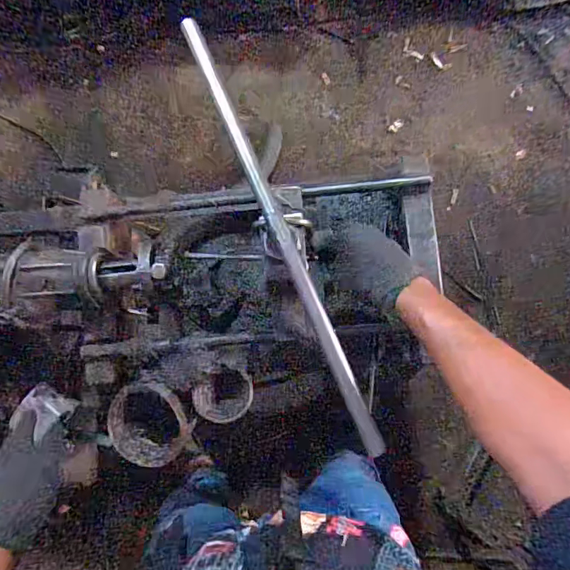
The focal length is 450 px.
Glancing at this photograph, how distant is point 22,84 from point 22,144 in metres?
0.198

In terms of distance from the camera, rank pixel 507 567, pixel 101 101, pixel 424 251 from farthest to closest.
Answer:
1. pixel 101 101
2. pixel 424 251
3. pixel 507 567

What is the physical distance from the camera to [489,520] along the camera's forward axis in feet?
1.154

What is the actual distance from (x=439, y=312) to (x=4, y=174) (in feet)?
5.281

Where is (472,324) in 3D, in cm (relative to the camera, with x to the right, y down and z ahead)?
(17.9, 3.7, 42.6)

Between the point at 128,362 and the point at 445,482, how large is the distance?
0.467 metres

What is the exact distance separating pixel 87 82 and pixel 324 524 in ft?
4.976

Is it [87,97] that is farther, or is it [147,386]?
[87,97]

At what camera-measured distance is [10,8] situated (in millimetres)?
1421

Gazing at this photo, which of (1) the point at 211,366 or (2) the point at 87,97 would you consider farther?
(2) the point at 87,97

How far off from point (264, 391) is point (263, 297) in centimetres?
14.4

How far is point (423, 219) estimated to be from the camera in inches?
24.82

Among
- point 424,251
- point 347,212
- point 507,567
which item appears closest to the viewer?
point 507,567

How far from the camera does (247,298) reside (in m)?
0.665

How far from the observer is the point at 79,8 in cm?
143.8

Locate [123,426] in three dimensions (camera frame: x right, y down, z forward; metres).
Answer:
(-0.245, 0.214, 0.673)

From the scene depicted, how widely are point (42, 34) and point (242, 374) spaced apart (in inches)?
56.79

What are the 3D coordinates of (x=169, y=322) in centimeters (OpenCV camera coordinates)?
(-16.8, 5.5, 64.7)

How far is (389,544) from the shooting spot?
0.504 meters

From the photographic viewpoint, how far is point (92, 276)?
23.60 inches

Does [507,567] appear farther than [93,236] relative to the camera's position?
No

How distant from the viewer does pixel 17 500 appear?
689mm

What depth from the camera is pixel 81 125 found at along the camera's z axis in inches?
60.54
